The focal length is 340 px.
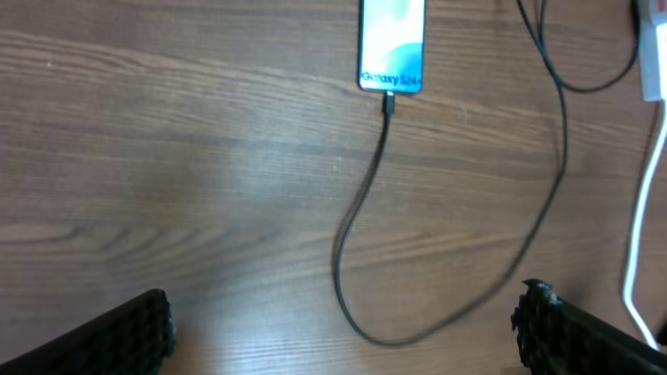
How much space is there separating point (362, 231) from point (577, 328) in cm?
31.1

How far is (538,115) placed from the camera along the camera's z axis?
1.462ft

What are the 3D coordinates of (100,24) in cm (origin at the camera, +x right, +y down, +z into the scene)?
(-20.5, -14.4, 29.5)

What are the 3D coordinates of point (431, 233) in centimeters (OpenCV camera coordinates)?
(11.9, 5.5, 41.0)

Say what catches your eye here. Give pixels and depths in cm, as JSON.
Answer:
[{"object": "phone", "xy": [393, 47], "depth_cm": 36.9}]

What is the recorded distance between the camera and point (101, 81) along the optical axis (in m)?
0.30

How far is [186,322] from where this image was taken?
33.6cm

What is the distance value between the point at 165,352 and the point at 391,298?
1.123ft

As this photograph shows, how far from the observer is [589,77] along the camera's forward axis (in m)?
0.47

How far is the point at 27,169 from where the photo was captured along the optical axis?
287mm

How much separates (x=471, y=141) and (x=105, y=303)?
430 mm

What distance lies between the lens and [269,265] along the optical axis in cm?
35.5

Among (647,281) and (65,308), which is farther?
(647,281)

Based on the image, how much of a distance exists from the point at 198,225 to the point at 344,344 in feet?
0.69

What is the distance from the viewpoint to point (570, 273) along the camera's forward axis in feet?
1.59

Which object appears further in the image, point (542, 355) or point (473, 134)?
point (473, 134)

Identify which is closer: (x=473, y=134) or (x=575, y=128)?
(x=473, y=134)

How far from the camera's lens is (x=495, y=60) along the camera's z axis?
419 mm
